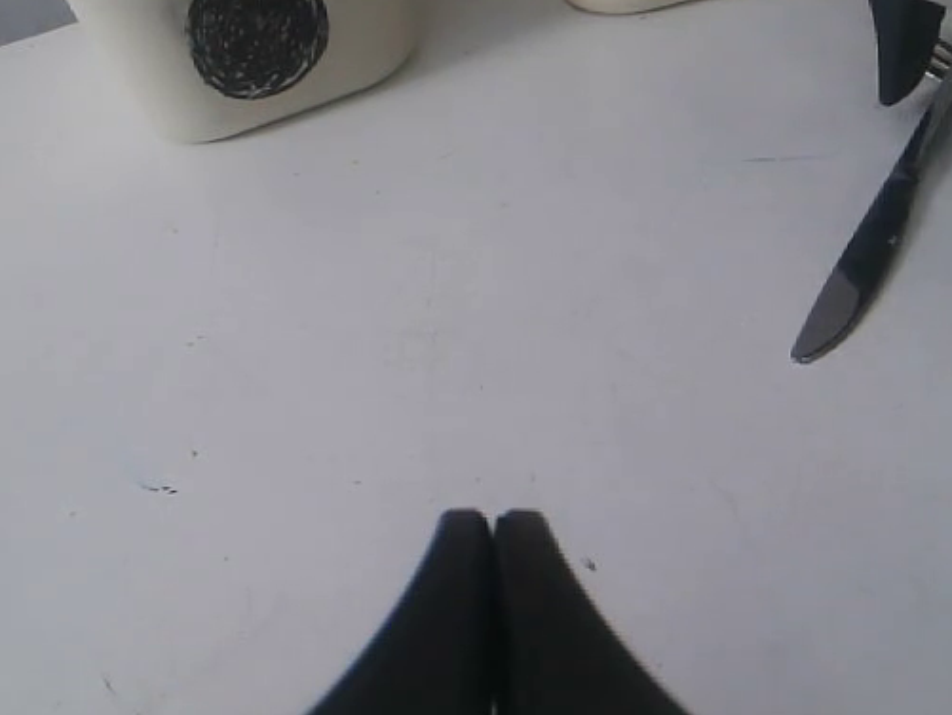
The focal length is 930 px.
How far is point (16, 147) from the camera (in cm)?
52.9
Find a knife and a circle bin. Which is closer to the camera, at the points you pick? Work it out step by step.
Knife: pixel (856, 280), depth ≈ 32.8 cm
Circle bin: pixel (240, 19), depth ≈ 44.1 cm
Depths: 32.8 < 44.1
Closer to the camera: knife
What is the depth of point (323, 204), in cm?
42.9
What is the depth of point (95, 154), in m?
0.504
